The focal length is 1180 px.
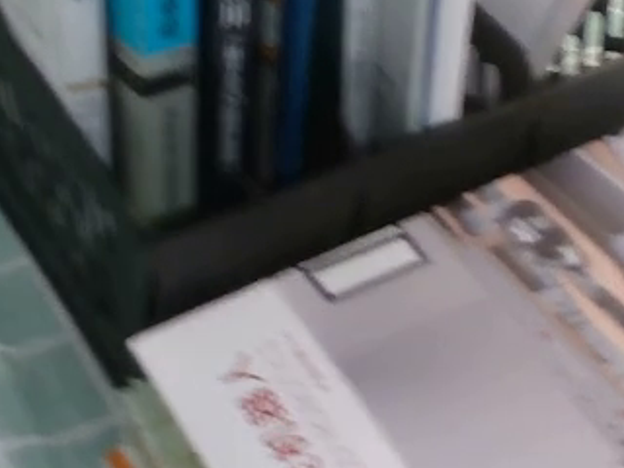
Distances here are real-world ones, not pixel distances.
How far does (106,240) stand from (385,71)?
0.364ft

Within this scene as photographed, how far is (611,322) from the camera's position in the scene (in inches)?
16.35

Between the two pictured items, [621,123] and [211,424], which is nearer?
[211,424]

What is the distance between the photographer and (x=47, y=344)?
1.515 feet

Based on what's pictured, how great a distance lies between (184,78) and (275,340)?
0.297ft

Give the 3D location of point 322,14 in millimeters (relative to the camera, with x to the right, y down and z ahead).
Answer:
(4, -74, 397)

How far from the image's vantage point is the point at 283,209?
389mm

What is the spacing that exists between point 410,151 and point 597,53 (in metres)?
0.154

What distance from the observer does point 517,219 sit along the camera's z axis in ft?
1.453

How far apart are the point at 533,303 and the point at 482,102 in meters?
0.093

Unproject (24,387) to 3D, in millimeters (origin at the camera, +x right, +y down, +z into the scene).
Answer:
(-105, 56, 441)

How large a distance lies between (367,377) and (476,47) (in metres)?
0.150

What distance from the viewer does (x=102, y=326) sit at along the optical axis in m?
0.435

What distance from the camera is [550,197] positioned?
453 millimetres

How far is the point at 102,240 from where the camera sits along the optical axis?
1.311 feet

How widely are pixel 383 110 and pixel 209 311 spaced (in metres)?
0.096

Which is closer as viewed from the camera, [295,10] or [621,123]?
[295,10]

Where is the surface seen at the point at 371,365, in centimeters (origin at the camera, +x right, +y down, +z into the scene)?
(2.0, 4.3, 39.0)

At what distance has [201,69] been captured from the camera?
15.30 inches

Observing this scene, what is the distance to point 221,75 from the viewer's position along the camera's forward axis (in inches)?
15.19

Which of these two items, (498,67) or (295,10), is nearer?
(295,10)
